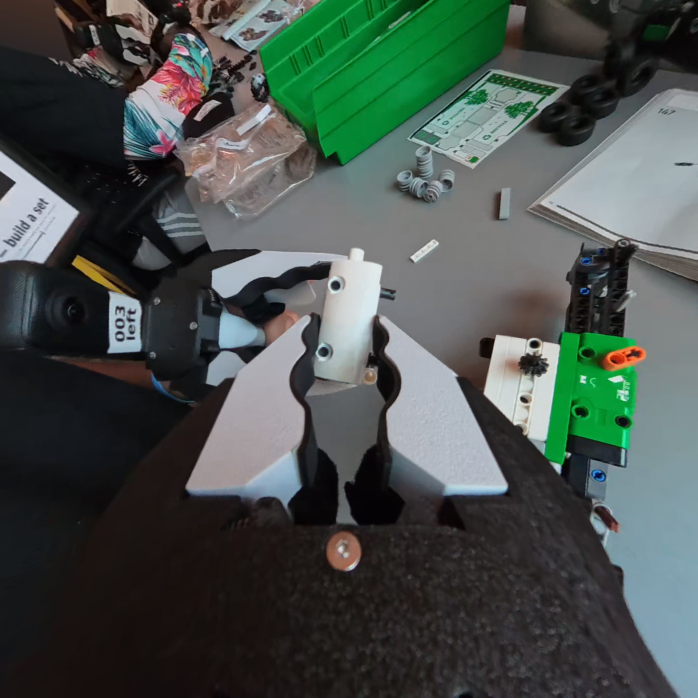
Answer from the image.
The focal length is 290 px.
Query: Camera distance of point (319, 575), in metres?
Result: approx. 0.047 metres
Query: Which is farther from the spot the photo was taken from, point (117, 171) or point (213, 586)?
Result: point (117, 171)
Query: Straight-line distance, point (55, 316) to point (319, 575), in metres?
Result: approx. 0.182 metres
Query: Tell me how far it is between point (652, 626) and point (103, 457). In metres, please.
Result: approx. 0.377 metres
Query: How far is point (231, 616) located from point (213, 586), in metres?
Result: approx. 0.005 metres
